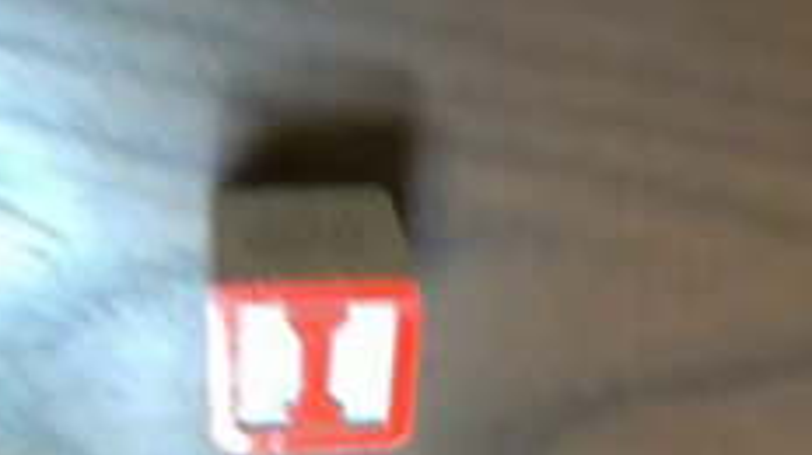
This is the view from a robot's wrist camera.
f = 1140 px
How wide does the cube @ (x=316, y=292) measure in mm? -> About 29 mm
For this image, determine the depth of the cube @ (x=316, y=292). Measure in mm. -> About 156 mm
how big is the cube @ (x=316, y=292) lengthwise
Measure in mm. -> About 41 mm
